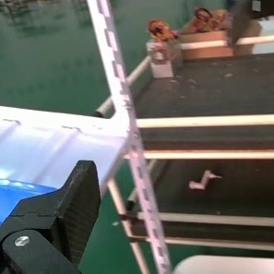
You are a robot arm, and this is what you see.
Operator: Give me the range from the camera to the spot at pixel 63,148.
A) 67.6 centimetres B) 31.8 centimetres C) 7.1 centimetres D) 15.0 centimetres
Robot: A) 67.6 centimetres
Operator: Give me the direct distance from the spot at pixel 63,148 to the spot at pixel 171,119.
A) 57.7 centimetres B) 91.0 centimetres C) 36.5 centimetres D) 143.6 centimetres
Robot: A) 57.7 centimetres
Operator: Tell me how far into the scene the spot at pixel 171,119 sits, measured from the camera.
A) 188.7 centimetres B) 296.0 centimetres C) 120.4 centimetres D) 464.1 centimetres
Robot: C) 120.4 centimetres
Operator: What distance separates the spot at pixel 163,122 from the spot at pixel 210,189?
A) 105.5 centimetres B) 48.6 centimetres C) 22.4 centimetres D) 10.3 centimetres
Robot: B) 48.6 centimetres
Operator: Please report the distance between the lens and the spot at pixel 144,171.
A) 49.6 centimetres B) 72.0 centimetres
Robot: B) 72.0 centimetres
Operator: Let me know the depth of the spot at pixel 210,189.
A) 157.4 centimetres B) 336.6 centimetres C) 492.1 centimetres D) 230.2 centimetres
Robot: A) 157.4 centimetres
Operator: distance from camera to the spot at pixel 205,125?
A) 115.8 centimetres B) 184.4 centimetres
Robot: A) 115.8 centimetres
Operator: When you look at this photo, can you tell me which of the two, the spot at pixel 163,122 or the spot at pixel 114,135, is positioned farther away from the camera that took it?
A) the spot at pixel 163,122 B) the spot at pixel 114,135
Robot: A) the spot at pixel 163,122
